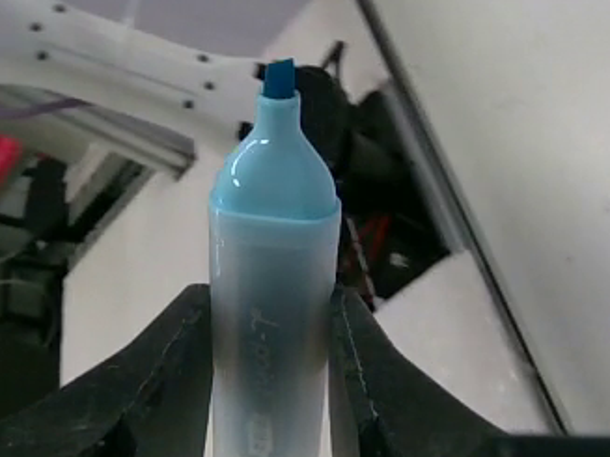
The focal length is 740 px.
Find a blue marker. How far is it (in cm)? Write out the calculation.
Pixel: (273, 202)
Edge pixels: (211, 288), (331, 288)
Size in the image = 331 − 211 = 120 px
Real size ≈ 2.2 cm
Distance = focal length × real size / size in the image = 740 × 2.2 / 120 = 13.6 cm
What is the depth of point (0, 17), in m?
0.47
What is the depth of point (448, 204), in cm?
55.6
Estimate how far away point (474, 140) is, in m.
0.57
